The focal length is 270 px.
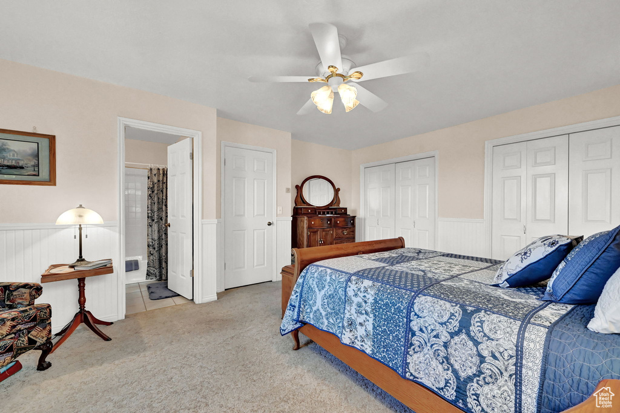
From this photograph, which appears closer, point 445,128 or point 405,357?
point 405,357

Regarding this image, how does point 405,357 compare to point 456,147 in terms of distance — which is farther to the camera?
point 456,147

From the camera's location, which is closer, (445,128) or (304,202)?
(445,128)

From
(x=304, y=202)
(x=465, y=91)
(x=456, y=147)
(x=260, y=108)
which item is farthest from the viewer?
(x=304, y=202)

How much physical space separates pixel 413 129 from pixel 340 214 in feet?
6.30

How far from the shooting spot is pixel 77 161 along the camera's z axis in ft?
8.42

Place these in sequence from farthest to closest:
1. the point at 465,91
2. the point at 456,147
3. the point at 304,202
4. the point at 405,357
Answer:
the point at 304,202 → the point at 456,147 → the point at 465,91 → the point at 405,357

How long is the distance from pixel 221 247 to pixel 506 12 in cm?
369

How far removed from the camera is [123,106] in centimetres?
279

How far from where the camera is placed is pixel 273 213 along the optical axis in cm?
427

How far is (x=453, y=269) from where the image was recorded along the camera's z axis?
197 cm

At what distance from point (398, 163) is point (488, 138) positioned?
1.47 metres

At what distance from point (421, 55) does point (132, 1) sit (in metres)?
1.79

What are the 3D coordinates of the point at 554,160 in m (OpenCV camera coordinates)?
(2.88, -0.54, 3.21)

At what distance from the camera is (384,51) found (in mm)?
2117

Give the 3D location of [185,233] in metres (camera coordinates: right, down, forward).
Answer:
(-1.57, 0.34, 3.42)

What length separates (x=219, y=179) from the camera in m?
3.75

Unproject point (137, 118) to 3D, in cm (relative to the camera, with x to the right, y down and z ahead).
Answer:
(-182, -93, 287)

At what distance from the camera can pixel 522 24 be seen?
1834mm

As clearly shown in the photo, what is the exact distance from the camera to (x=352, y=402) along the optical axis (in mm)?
1611

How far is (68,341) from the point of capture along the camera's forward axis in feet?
7.62

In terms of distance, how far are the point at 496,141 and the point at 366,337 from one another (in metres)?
3.37

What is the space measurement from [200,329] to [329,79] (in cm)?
250
